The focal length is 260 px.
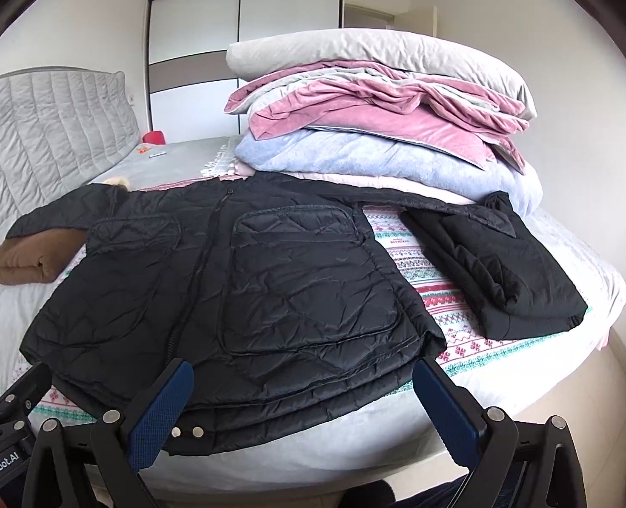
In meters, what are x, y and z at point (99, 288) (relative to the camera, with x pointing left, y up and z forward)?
(0.308, -0.041, 0.285)

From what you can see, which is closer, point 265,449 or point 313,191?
point 265,449

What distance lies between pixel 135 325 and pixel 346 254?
1.025 feet

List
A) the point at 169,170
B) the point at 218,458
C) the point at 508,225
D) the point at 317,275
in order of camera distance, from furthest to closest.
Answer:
the point at 169,170
the point at 508,225
the point at 317,275
the point at 218,458

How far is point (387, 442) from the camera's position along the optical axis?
8.63 inches

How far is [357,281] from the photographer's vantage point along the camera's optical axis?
344 millimetres

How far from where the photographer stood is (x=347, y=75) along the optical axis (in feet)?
1.99

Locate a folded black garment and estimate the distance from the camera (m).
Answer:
[512,274], 0.302 m

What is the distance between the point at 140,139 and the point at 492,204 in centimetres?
198.4

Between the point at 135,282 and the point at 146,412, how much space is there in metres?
0.31

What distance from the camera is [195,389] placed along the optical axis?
201 millimetres

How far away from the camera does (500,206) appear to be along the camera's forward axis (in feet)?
1.84

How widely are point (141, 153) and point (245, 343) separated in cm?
160.0

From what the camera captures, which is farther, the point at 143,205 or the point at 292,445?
the point at 143,205

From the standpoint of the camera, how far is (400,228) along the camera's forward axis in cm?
55.8

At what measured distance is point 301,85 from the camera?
65.2cm

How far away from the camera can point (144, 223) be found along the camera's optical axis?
16.35 inches

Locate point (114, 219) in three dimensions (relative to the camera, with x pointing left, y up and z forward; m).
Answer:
(0.377, 0.078, 0.397)
